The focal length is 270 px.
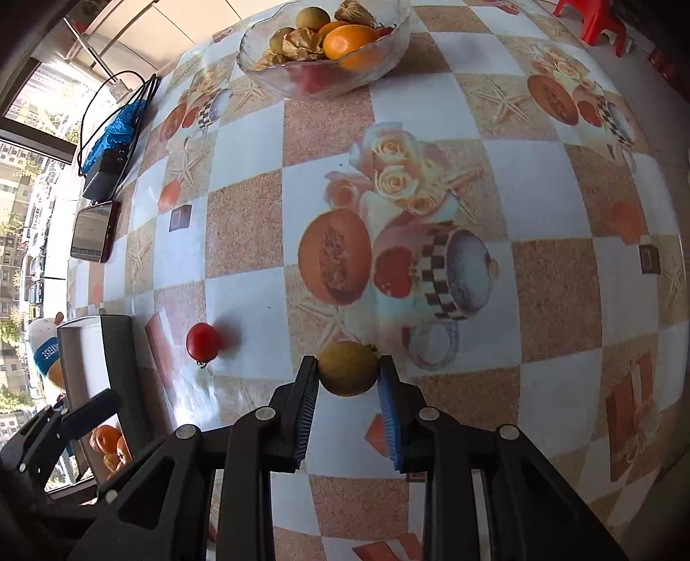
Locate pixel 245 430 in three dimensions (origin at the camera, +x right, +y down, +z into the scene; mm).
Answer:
(-32, 42, 72)

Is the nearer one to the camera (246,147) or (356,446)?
(356,446)

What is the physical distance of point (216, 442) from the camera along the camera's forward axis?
6.7 cm

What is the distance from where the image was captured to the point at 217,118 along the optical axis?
0.171 metres

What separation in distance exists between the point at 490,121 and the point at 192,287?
0.747ft

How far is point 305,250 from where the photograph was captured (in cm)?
14.6

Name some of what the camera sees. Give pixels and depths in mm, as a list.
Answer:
- table [246,225]: 156 mm
- yellow fruit [348,373]: 106 mm

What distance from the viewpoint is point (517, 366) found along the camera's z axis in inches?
4.59

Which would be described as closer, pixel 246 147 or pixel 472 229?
pixel 472 229

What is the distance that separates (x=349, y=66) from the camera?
0.347ft

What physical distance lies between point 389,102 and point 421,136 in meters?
0.036

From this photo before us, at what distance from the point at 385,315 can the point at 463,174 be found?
8.9 centimetres

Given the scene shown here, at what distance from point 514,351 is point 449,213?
8.0cm

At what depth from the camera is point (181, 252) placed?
0.170m

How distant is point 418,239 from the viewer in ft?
0.433

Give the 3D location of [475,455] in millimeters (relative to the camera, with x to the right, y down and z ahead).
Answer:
(38, 48, 63)

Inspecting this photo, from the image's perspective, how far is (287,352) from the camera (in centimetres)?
14.6

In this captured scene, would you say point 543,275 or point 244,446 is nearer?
point 244,446
